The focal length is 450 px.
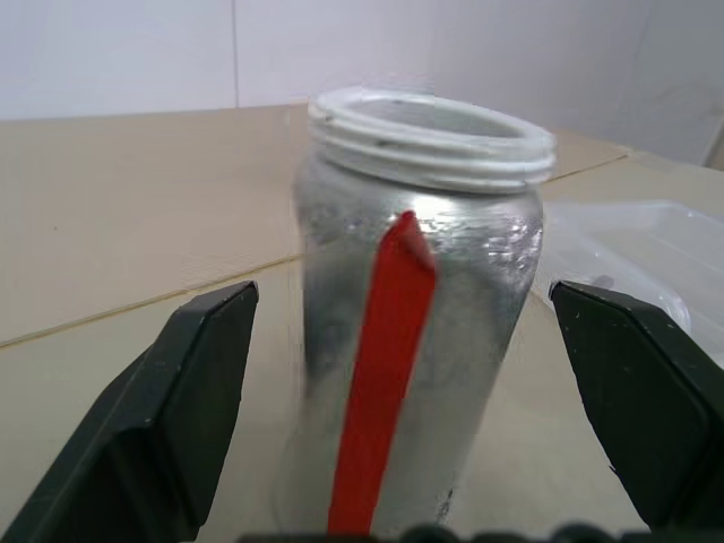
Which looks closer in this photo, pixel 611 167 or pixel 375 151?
pixel 375 151

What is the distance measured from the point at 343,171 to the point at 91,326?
6.27 inches

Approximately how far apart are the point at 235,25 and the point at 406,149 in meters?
0.58

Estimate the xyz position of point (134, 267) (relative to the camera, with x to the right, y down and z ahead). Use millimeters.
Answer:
(-116, -4, 226)

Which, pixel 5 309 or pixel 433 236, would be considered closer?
pixel 433 236

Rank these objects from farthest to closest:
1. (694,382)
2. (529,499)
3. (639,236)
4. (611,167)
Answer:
(611,167), (639,236), (529,499), (694,382)

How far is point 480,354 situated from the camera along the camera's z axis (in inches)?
3.24

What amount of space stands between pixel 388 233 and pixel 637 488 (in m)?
0.06

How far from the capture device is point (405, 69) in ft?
2.44

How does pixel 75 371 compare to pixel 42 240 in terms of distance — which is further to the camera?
pixel 42 240

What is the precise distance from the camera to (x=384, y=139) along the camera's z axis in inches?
2.54

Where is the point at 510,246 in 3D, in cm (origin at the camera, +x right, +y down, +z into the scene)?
(2.6, -0.5, 7.5)

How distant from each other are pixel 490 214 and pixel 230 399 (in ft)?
0.18

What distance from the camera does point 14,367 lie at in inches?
6.22

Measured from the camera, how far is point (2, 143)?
0.38 metres

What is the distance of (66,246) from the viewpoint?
0.781 feet

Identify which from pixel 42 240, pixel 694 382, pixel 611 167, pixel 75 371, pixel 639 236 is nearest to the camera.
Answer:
pixel 694 382

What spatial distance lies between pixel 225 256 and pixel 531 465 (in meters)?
0.18

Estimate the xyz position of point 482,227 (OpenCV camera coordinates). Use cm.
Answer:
(1.9, -0.7, 7.0)

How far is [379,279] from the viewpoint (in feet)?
0.22

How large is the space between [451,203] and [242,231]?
0.23 metres

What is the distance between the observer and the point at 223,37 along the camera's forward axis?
53.7cm

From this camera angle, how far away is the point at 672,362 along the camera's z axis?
64mm
